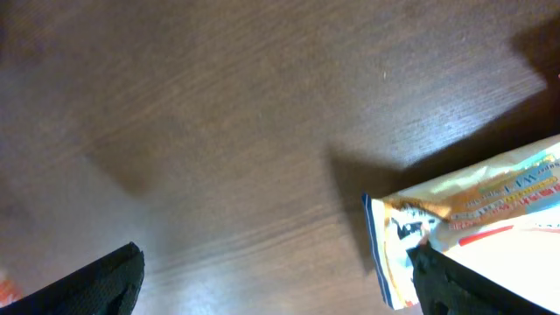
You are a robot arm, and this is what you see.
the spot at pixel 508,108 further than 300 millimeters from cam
No.
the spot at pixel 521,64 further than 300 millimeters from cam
No.
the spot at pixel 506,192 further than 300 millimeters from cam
No.
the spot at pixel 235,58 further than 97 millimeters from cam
Yes.
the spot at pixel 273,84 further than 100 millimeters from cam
Yes.
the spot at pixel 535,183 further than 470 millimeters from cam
No.
